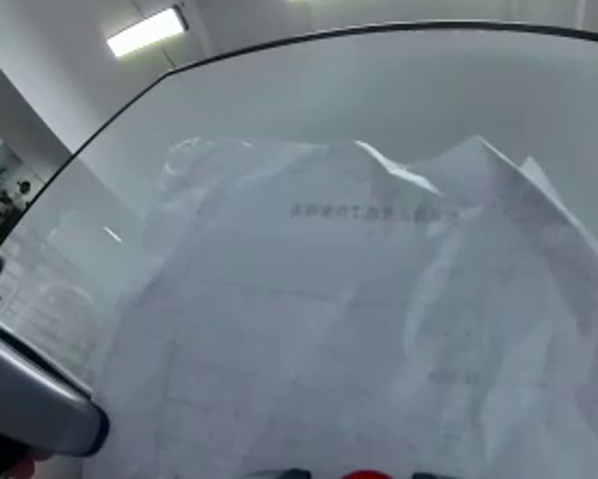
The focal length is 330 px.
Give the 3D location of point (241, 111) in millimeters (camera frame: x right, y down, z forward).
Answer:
(-65, -142, 370)

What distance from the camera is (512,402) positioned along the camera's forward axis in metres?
0.087

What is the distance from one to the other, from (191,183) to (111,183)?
0.996 feet

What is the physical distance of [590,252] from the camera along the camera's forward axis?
95 millimetres

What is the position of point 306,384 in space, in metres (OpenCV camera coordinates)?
(0.002, 0.058, 0.123)

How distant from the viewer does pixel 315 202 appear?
160 millimetres

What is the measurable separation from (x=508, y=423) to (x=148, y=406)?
15.0 cm

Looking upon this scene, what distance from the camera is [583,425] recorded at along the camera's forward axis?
71 millimetres

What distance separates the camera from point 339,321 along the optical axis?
13.2cm

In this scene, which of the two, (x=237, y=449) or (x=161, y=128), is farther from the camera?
(x=161, y=128)

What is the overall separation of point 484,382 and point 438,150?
0.152 m

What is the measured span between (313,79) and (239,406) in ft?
1.121

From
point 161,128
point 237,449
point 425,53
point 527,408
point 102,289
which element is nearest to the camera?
point 527,408

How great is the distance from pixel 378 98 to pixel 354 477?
27.9cm

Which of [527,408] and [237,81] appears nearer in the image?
[527,408]

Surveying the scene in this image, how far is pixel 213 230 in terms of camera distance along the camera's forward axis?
0.163 m

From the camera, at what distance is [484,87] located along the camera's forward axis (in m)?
0.237

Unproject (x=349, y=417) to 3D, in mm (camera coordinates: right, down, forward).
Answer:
(18, 66, 110)

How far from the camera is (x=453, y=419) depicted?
0.093 m

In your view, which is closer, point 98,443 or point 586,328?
point 586,328

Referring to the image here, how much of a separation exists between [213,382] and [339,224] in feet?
0.298

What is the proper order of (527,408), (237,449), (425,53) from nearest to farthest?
(527,408), (237,449), (425,53)

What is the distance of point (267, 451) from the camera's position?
0.114 meters
